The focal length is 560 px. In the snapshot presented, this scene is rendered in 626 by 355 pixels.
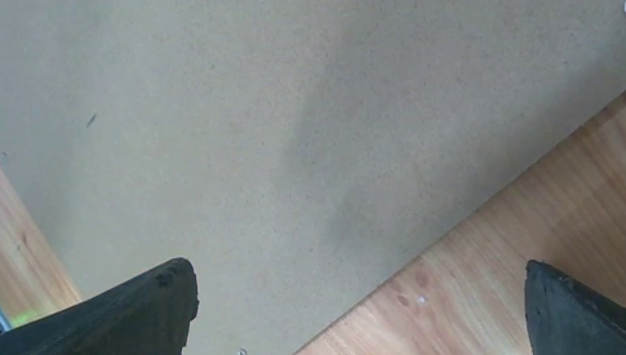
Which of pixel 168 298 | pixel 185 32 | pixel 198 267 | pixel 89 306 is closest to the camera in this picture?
pixel 89 306

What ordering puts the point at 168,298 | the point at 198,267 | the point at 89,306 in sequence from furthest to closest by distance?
the point at 198,267 > the point at 168,298 > the point at 89,306

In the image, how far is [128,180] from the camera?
0.26 m

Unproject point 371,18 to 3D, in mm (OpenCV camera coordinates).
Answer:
(17, -46, 161)

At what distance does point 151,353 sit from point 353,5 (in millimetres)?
108

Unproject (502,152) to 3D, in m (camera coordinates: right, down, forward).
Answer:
(0.051, -0.007, 0.143)

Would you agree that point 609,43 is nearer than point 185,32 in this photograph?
Yes

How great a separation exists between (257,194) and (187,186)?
4.0cm

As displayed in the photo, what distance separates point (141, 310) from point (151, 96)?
0.14m

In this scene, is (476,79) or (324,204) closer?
(476,79)

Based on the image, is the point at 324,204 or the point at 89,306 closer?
the point at 89,306

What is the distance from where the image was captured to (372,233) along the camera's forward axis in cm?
17.7

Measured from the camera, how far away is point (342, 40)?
16.9 centimetres

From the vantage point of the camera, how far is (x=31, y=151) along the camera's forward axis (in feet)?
1.04

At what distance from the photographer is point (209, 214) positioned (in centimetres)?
23.0

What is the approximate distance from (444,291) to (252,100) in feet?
0.31

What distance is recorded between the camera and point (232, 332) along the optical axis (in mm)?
237

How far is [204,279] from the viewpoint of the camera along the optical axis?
0.791ft

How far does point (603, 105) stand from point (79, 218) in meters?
0.26

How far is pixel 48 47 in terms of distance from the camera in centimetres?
28.1

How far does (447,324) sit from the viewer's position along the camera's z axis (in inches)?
6.54

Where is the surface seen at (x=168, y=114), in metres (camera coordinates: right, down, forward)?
(-0.057, -0.025, 0.232)

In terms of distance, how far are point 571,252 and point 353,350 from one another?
9.0cm
